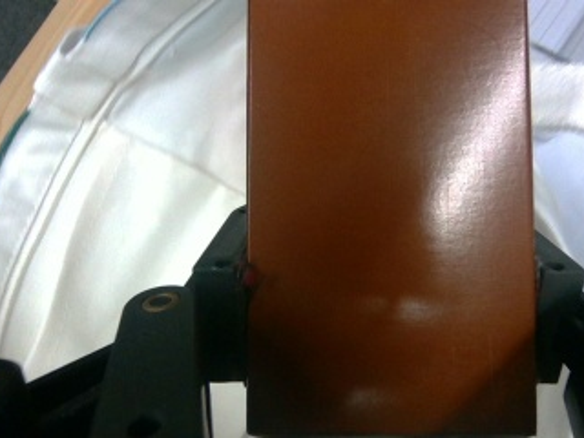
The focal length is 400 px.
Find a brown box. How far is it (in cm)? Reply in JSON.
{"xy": [391, 311], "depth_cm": 7.7}
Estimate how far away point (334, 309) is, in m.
0.08
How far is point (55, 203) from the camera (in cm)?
21.0
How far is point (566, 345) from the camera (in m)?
0.08
